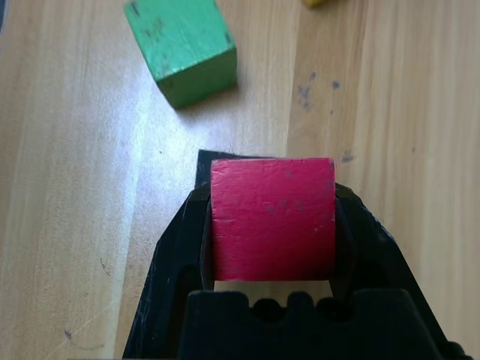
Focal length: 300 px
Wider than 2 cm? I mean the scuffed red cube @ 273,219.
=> Yes
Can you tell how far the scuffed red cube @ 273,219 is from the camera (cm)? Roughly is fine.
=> 9
